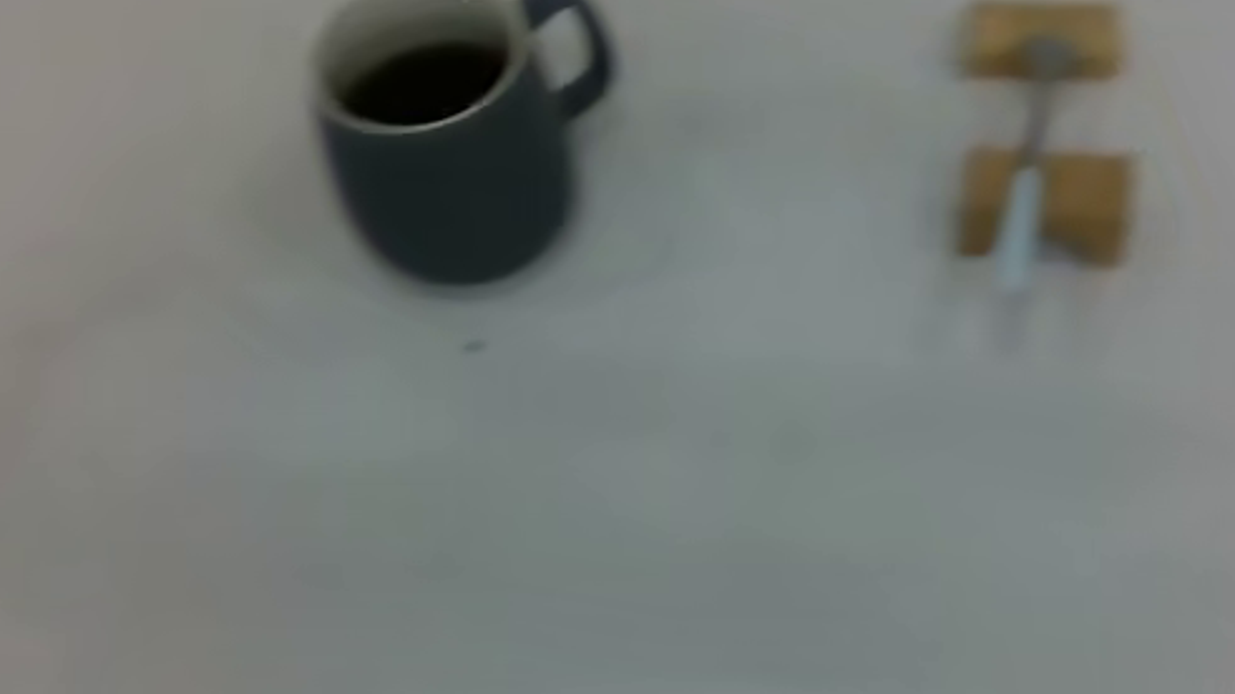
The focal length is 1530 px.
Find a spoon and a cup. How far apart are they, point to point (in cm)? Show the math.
Spoon: pixel (1027, 154), depth ~ 57.2 cm
Cup: pixel (451, 154), depth ~ 53.8 cm
Offset across the image ~ 21.1 cm
Depth offset = 57.2 - 53.8 = 3.4 cm
Distance = sqrt(offset across the image**2 + depth offset**2) = sqrt(21.1**2 + 3.4**2) = 21.4 cm
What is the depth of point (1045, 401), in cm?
55.2
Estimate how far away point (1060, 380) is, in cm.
55.5
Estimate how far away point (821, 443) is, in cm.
55.2
